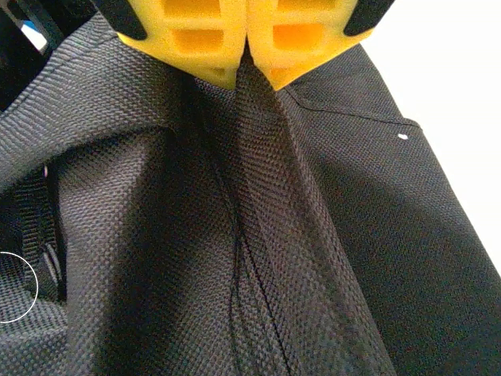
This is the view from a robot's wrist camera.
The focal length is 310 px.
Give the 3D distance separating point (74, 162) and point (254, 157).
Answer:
4.8 cm
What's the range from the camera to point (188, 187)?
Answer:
9.7 cm
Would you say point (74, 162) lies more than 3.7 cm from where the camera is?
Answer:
Yep
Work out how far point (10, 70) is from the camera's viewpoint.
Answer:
10.9 cm
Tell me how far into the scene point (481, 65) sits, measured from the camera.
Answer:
15.6 cm
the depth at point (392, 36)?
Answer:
19.8 cm
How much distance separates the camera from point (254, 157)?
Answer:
8.1 cm
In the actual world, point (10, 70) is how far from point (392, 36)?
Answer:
20.5 cm
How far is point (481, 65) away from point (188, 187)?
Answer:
16.0 cm
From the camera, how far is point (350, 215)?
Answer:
11.5 cm
